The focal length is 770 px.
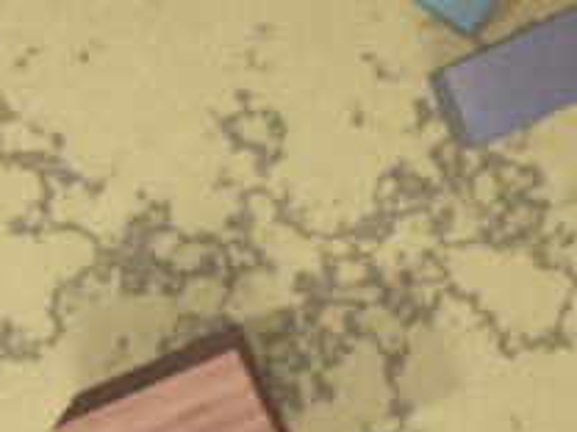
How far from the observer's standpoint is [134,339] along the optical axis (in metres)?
0.284

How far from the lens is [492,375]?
0.952 feet

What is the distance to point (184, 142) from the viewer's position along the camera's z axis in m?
0.277

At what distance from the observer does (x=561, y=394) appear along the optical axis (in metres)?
0.292
